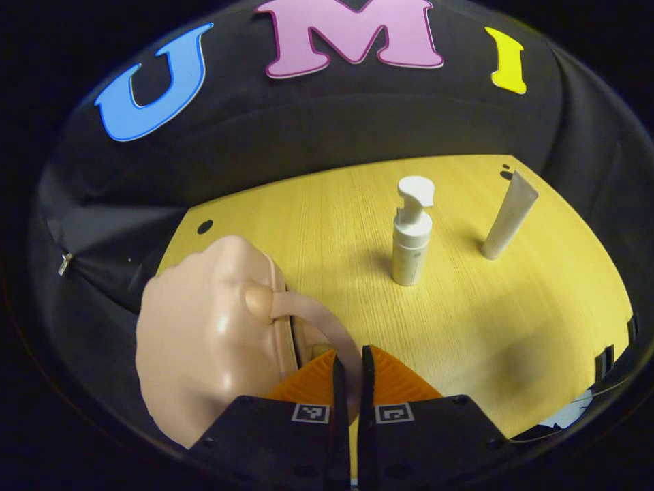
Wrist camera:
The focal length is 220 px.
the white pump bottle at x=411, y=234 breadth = 4 cm
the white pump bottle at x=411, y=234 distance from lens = 23 cm
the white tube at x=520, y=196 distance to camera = 22 cm
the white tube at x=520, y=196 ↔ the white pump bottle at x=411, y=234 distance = 16 cm
